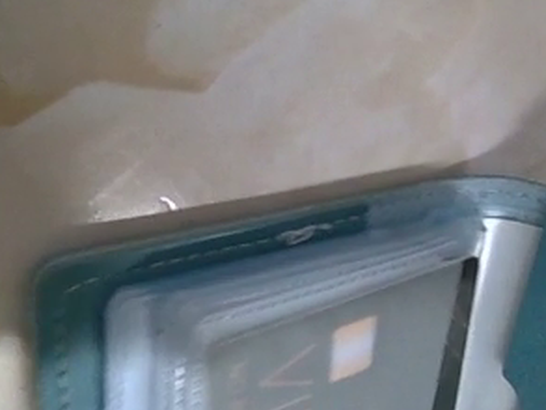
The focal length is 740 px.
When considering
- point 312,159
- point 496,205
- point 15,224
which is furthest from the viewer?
point 496,205

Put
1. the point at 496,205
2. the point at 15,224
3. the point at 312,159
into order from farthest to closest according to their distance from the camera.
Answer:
the point at 496,205
the point at 312,159
the point at 15,224

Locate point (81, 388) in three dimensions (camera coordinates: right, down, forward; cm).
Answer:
(-2.8, 2.7, 10.7)

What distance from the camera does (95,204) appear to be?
101 mm

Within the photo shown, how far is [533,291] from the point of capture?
0.147m

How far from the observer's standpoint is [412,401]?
147 millimetres

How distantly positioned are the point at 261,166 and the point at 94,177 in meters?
0.027

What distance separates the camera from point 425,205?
13.6 centimetres

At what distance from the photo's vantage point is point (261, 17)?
10.4 centimetres

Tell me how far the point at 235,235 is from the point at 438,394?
6.5 centimetres

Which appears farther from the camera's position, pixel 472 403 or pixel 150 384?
pixel 472 403

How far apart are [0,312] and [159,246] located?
2.4 centimetres

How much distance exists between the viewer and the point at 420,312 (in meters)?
0.137

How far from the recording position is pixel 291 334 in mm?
116

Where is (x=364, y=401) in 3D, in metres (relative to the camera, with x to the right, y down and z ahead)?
(0.017, 0.036, 0.135)

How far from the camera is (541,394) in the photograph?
0.152 metres

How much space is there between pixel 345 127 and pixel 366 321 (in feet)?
0.110

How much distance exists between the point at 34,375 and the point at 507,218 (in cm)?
9.2

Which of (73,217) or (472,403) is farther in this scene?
(472,403)

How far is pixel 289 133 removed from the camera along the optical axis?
0.115 m

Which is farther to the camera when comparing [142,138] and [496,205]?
[496,205]

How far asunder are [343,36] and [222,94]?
2.2 cm

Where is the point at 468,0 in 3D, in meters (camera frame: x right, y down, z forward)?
(0.033, -0.034, 0.124)
